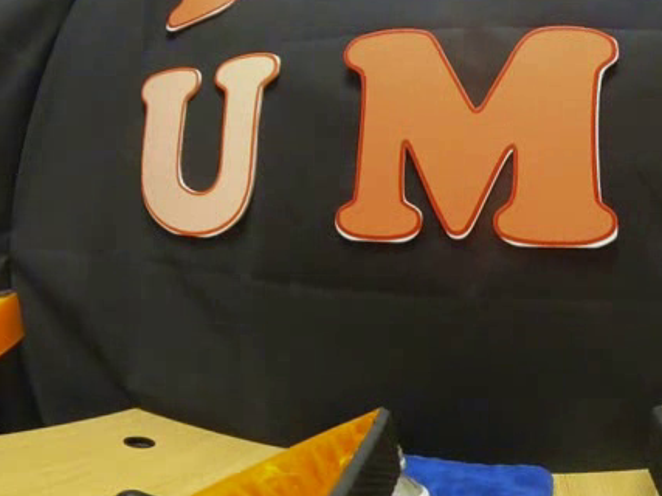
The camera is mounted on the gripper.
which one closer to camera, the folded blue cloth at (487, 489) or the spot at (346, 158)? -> Looks like the folded blue cloth at (487, 489).
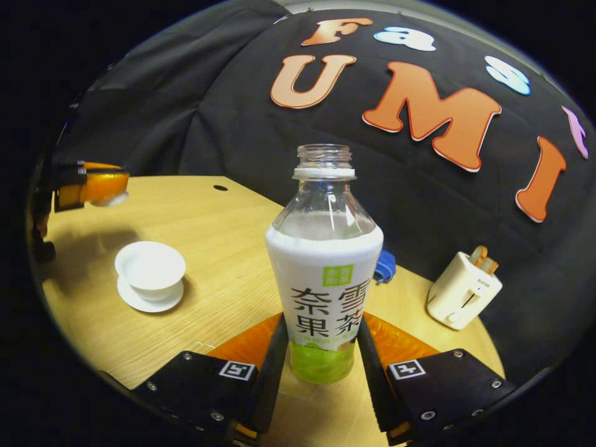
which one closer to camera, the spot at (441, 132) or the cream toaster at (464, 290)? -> Looks like the cream toaster at (464, 290).
